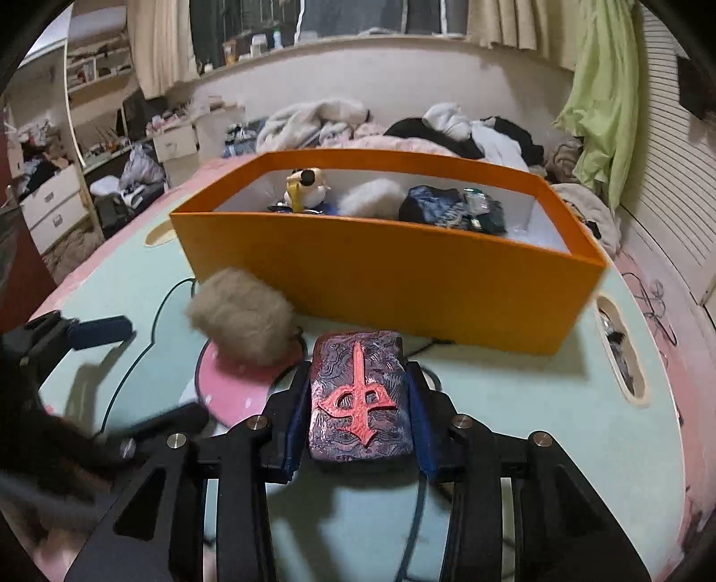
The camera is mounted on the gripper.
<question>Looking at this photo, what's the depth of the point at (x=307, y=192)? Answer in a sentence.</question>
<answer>The camera sees the point at (x=307, y=192) at a depth of 20.2 centimeters.</answer>
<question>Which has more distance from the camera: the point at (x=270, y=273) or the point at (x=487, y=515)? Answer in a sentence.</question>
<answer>Out of the point at (x=487, y=515) and the point at (x=270, y=273), the one further from the camera is the point at (x=270, y=273).</answer>
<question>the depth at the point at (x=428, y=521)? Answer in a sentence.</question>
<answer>The point at (x=428, y=521) has a depth from the camera of 8.1 centimeters.</answer>
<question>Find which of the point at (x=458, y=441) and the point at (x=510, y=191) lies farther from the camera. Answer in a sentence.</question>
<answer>Of the pair the point at (x=458, y=441) and the point at (x=510, y=191), the one farther out is the point at (x=510, y=191).</answer>
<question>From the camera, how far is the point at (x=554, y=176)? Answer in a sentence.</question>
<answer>The depth of the point at (x=554, y=176) is 83.9 centimeters.</answer>
